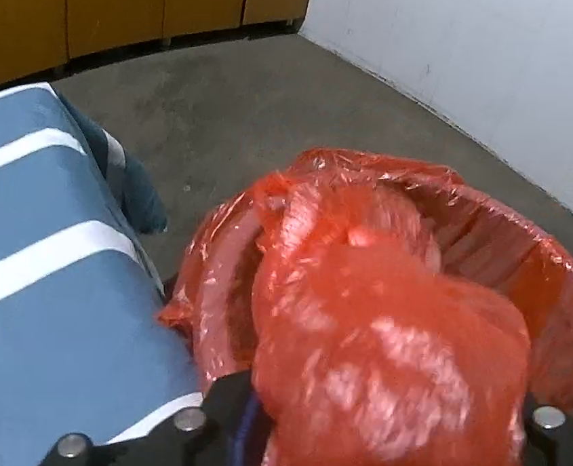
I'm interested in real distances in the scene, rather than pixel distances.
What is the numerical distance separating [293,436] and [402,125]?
1.486m

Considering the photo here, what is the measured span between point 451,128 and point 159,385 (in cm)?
155.4

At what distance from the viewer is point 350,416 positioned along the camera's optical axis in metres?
0.079

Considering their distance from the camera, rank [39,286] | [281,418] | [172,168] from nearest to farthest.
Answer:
1. [281,418]
2. [39,286]
3. [172,168]

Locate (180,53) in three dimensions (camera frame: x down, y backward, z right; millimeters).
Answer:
(-768, -1660, -492)

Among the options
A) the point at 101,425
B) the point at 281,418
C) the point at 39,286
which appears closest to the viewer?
the point at 281,418

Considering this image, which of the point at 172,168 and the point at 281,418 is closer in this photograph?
the point at 281,418

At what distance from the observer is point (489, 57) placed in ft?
4.130

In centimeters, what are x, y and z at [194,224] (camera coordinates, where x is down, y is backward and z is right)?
(-1.9, -96.1, -21.7)

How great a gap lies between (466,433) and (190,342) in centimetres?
15.8

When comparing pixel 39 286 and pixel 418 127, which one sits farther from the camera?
pixel 418 127

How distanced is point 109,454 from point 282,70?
67.66 inches

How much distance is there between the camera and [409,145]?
1337 mm

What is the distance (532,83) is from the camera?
116.3 centimetres

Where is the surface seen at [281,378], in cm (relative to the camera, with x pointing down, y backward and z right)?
(3.3, -9.2, -0.2)

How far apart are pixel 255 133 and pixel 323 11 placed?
0.974m

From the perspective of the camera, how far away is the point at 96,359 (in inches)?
7.06

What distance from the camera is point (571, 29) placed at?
97.2 cm

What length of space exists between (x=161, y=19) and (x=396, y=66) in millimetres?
1016

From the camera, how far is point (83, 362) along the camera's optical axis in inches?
6.97

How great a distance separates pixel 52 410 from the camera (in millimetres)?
156

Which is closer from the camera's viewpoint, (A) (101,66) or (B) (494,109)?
(B) (494,109)

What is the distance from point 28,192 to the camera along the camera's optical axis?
254mm
